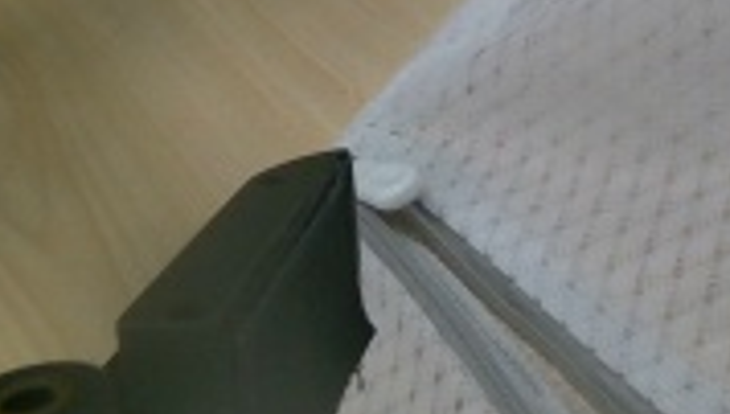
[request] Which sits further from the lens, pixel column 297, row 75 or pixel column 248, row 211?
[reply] pixel column 297, row 75
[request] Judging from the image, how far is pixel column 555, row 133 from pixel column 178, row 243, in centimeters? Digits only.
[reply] 9.3
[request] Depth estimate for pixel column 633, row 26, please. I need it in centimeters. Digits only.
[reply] 16.1
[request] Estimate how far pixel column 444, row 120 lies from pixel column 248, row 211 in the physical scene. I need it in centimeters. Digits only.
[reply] 10.1
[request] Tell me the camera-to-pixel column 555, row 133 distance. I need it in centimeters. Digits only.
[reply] 16.8
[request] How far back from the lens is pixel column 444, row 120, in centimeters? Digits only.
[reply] 18.4
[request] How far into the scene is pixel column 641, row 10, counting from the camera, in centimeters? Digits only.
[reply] 16.2
